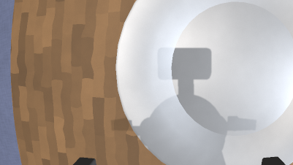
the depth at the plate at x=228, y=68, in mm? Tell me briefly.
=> From where the picture was taken, the plate at x=228, y=68 is about 212 millimetres away.
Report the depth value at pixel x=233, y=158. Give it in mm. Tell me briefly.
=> Looking through the camera, pixel x=233, y=158 is about 215 millimetres away.
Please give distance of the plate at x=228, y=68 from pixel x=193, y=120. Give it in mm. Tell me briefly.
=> The plate at x=228, y=68 and pixel x=193, y=120 sit about 66 millimetres from each other.
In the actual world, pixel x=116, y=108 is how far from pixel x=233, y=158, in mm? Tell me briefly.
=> Pixel x=233, y=158 lies at a distance from pixel x=116, y=108 of about 142 millimetres.
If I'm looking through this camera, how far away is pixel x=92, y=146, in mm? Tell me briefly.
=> Measured from the camera, pixel x=92, y=146 is 248 millimetres away.
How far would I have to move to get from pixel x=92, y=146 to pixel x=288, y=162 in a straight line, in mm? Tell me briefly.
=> The vector from pixel x=92, y=146 to pixel x=288, y=162 has a length of 233 millimetres.
